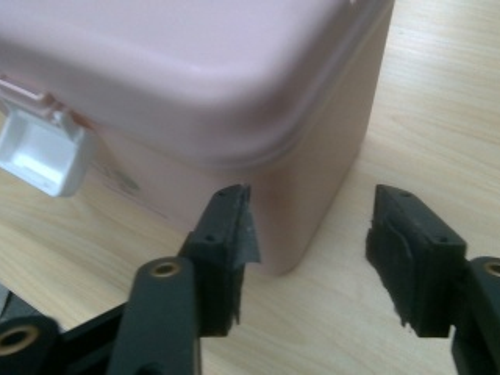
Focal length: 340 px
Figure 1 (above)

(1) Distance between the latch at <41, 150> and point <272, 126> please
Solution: 12.1 cm
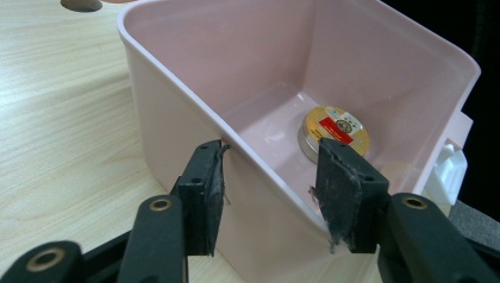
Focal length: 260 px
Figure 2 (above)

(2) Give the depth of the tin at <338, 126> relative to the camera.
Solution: 28.0 cm
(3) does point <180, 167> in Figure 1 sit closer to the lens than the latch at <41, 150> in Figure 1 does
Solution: yes
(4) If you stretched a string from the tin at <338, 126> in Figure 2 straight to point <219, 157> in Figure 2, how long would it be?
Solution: 22.0 cm
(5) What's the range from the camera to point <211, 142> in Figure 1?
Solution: 11.1 cm
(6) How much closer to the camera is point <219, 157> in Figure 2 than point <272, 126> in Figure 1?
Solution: 2.1 cm
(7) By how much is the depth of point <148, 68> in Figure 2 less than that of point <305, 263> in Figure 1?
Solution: 10.2 cm
